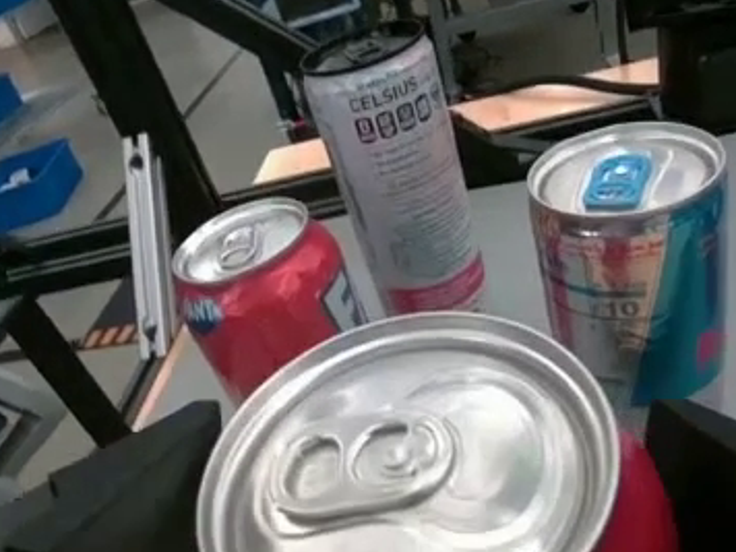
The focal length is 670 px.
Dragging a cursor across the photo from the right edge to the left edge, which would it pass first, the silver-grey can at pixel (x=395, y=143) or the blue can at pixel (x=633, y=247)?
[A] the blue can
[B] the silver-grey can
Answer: [A]
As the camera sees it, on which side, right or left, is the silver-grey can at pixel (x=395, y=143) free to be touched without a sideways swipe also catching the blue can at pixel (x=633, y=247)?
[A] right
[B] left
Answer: [B]
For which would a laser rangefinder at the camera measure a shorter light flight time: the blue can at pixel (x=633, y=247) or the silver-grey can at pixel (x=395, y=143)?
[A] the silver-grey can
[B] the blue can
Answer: [B]
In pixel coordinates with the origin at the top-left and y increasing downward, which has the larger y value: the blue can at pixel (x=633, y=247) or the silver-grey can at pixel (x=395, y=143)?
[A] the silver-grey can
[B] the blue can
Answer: [B]
